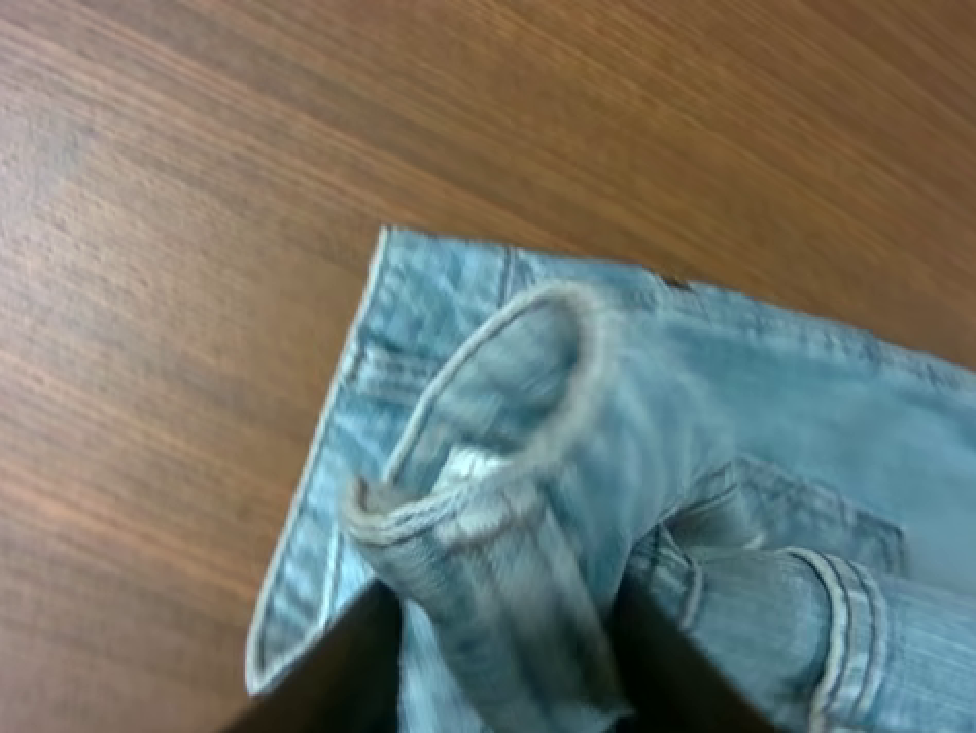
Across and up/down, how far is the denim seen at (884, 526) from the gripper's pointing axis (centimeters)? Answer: Right 13.5 cm, down 8.3 cm.
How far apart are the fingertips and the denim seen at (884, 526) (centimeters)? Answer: 19.9 cm.
